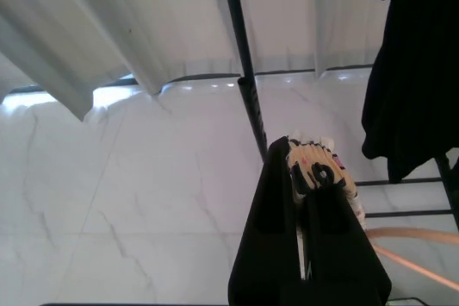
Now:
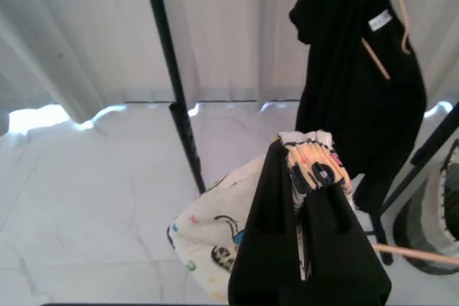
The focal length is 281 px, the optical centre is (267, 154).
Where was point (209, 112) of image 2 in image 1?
[267, 84]
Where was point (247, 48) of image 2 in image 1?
[307, 12]
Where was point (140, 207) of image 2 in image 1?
[206, 181]
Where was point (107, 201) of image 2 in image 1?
[176, 175]
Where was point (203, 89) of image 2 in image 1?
[261, 59]
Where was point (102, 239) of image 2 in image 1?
[174, 210]
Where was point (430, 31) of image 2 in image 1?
out of view
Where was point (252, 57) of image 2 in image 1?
[313, 21]
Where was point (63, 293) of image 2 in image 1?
[145, 257]
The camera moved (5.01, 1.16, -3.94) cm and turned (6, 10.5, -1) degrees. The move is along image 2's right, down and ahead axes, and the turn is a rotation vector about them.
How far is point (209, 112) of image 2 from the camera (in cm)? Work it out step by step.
Match in image 1: (267, 84)
Lens distortion: small
With the camera's turn undone = (267, 84) rotated by (-6, -10.5, 1) degrees = (216, 113)
Shift in x = 216 - 209 = 7 px, too small to triangulate
Depth ~ 162.3 cm
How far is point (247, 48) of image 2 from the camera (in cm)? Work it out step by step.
Match in image 1: (307, 12)
Lens distortion: small
With the camera's turn undone = (307, 12) rotated by (-6, -10.5, 1) degrees = (257, 49)
Shift in x = 257 - 247 = 10 px
Pixels from centre = 257 - 267 = -10 px
Depth = (focal length * move right - pixels from centre * move ahead) / shift = (281 * 5.01 - (-10) * (-3.94)) / 10 = (1407.81 - 39.4) / 10 = 1368.41 / 10 = 136.8 cm
